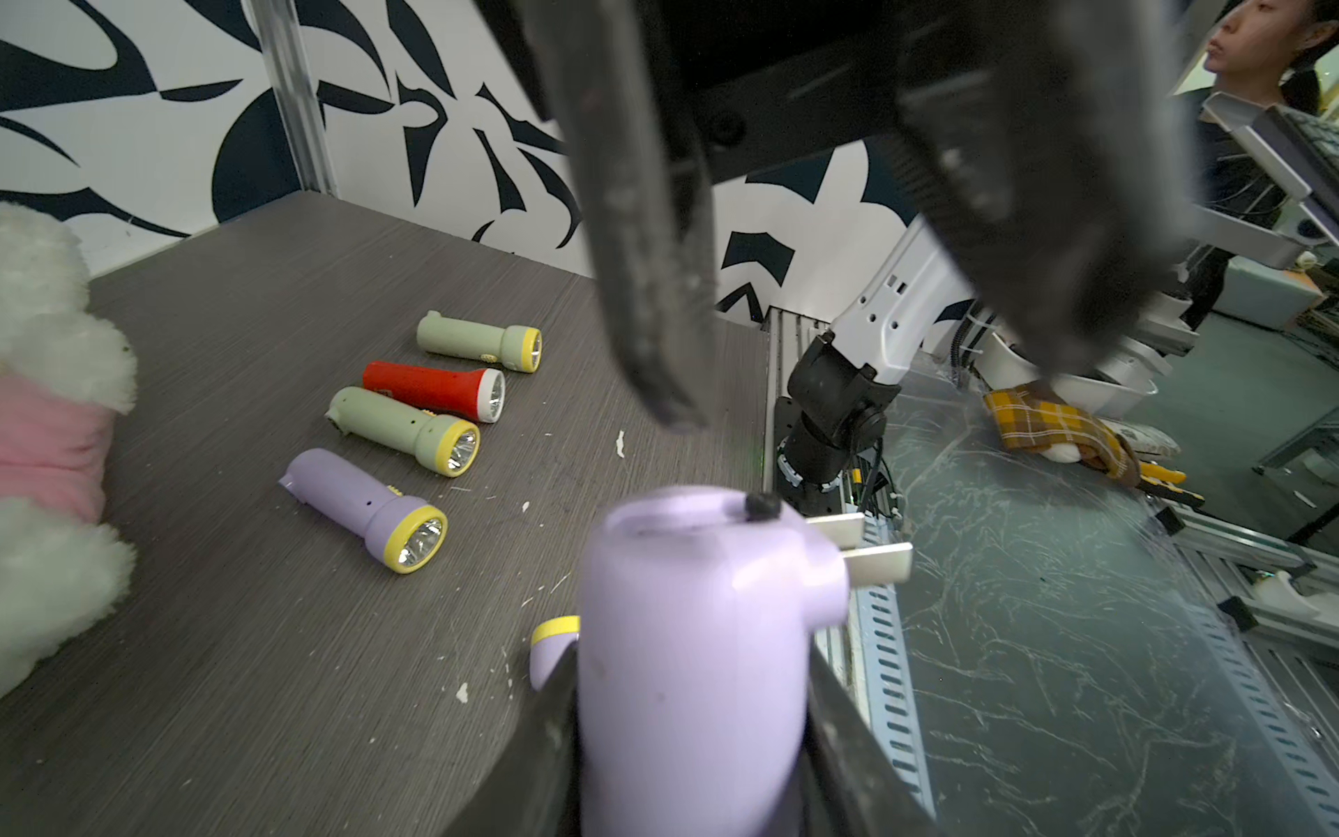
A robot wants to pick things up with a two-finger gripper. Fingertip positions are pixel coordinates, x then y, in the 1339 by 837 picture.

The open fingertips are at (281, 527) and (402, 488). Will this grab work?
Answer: Yes

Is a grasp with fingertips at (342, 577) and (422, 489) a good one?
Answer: Yes

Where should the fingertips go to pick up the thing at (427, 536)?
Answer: [[323, 560], [409, 481]]

